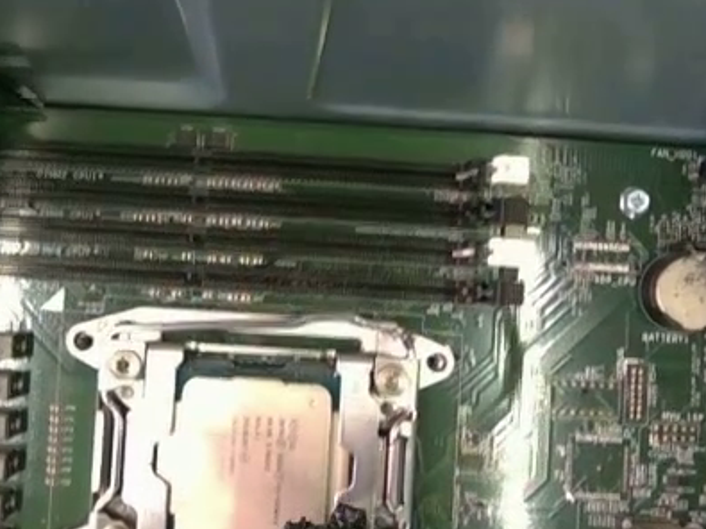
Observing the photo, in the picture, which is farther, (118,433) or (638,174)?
(638,174)

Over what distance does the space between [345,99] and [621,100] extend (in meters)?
0.066

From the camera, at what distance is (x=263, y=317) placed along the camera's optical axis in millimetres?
188

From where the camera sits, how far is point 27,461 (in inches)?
7.09

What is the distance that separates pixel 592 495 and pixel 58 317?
0.153 metres

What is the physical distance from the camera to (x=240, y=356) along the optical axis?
0.184 metres

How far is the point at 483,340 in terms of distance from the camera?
197mm

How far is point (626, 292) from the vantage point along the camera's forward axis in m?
0.203

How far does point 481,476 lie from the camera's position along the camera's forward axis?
0.640 feet

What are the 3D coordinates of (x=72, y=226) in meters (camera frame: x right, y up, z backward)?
(-0.075, 0.010, -0.183)

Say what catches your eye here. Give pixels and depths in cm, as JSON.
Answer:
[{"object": "cpu", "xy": [251, 453], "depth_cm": 18.0}]

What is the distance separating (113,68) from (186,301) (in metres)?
0.062

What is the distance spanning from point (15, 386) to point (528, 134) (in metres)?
0.155

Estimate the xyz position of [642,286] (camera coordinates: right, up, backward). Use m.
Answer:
(0.078, -0.006, -0.202)

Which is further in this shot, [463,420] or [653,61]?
[463,420]

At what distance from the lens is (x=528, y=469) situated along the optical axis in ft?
0.645

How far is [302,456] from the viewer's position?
18.1cm

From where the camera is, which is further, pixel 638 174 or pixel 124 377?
pixel 638 174
